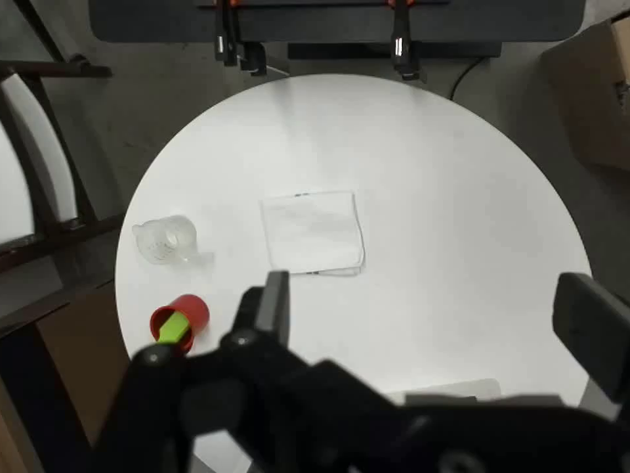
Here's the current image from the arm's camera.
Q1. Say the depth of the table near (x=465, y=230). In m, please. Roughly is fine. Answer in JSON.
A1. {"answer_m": 0.81}

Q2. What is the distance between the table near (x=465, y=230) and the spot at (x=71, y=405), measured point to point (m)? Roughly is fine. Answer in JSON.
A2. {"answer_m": 1.14}

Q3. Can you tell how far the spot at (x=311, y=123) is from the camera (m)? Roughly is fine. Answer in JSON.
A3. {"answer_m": 0.84}

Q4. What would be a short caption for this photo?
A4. Robot gripper above a white table

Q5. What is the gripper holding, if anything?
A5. Nothing visible

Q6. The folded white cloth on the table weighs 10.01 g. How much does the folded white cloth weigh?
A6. The folded white cloth weighs 10.01 g.

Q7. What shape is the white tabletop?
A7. The white tabletop is round.

